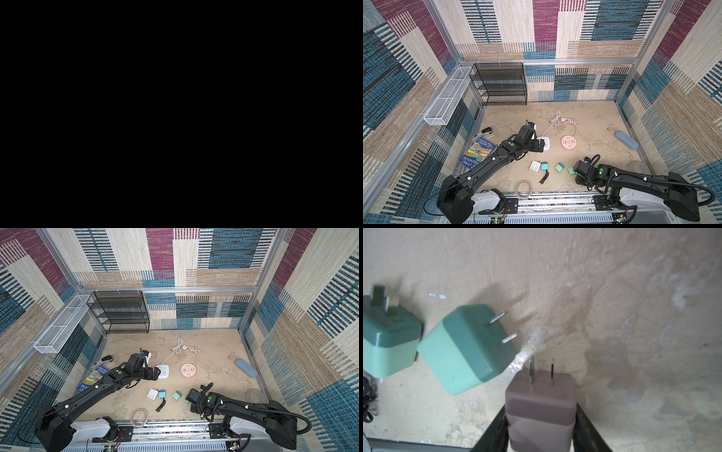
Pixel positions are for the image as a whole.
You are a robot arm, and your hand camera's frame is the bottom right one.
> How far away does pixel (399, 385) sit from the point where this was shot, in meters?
0.132 meters or so.
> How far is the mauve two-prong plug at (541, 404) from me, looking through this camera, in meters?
Roughly 0.070 meters.
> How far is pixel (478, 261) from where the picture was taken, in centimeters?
8.1 centimeters or so.
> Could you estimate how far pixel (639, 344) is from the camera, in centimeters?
Roughly 7.6 centimeters from the viewpoint.
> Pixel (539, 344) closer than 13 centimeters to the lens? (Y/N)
Y
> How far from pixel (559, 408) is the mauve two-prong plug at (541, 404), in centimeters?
Just about 1.0 centimeters.
